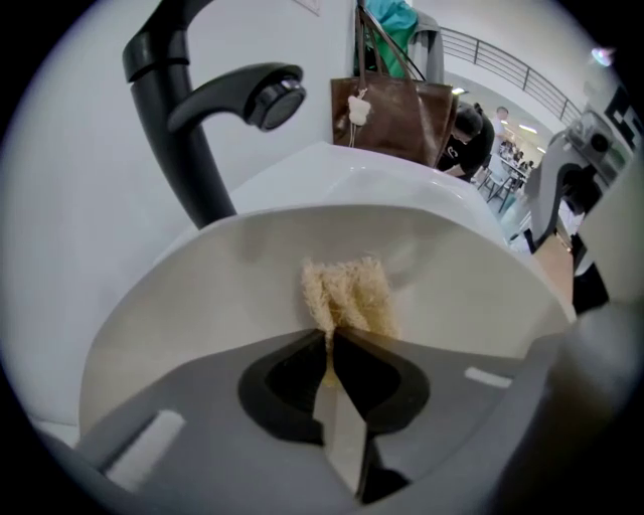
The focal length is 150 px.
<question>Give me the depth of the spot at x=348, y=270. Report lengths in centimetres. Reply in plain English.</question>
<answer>Around 11.1 cm.</answer>
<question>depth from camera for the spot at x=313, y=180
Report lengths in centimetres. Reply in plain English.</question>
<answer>About 22.3 cm from the camera.</answer>
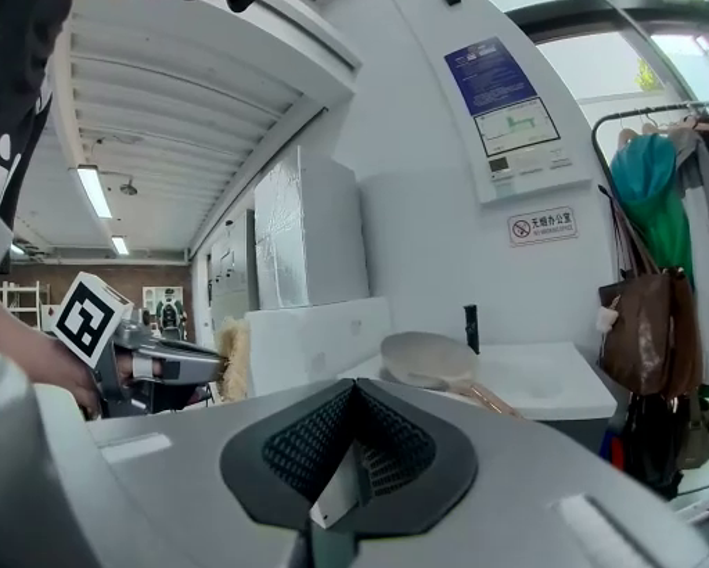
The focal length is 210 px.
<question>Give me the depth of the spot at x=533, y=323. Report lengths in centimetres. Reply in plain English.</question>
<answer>Around 60.7 cm.</answer>
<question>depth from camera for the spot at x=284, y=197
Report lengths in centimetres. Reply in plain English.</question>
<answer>About 84.0 cm from the camera.</answer>
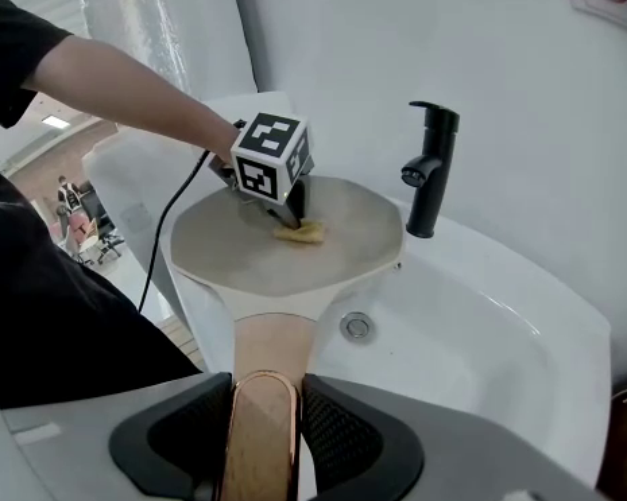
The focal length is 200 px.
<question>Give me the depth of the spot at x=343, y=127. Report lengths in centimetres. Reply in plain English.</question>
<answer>Around 43.0 cm.</answer>
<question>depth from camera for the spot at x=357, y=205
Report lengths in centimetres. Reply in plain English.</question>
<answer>About 33.0 cm from the camera.</answer>
